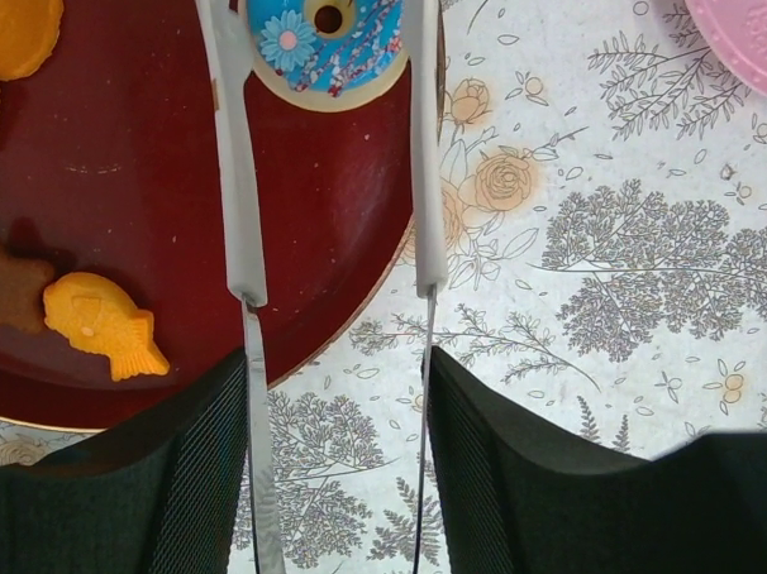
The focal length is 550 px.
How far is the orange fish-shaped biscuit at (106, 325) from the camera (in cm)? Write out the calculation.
Actual size ≈ 6.3 cm
Edges: (55, 283), (165, 374)
Size in the image = √((165 − 55)² + (374 − 283)²) = 143 px
Depth = focal length × actual size / size in the image = 550 × 6.3 / 143 = 24.2 cm
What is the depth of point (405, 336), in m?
0.269
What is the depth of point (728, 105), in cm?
24.6
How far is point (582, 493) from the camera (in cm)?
5.0
